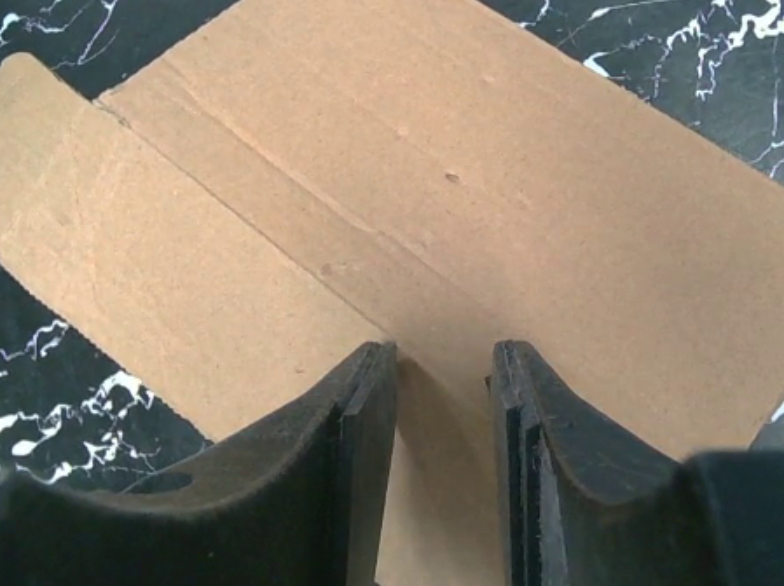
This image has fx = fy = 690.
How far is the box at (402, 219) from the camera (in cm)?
17.6
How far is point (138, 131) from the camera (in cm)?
16.4
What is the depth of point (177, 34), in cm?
28.6
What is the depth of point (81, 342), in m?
0.308
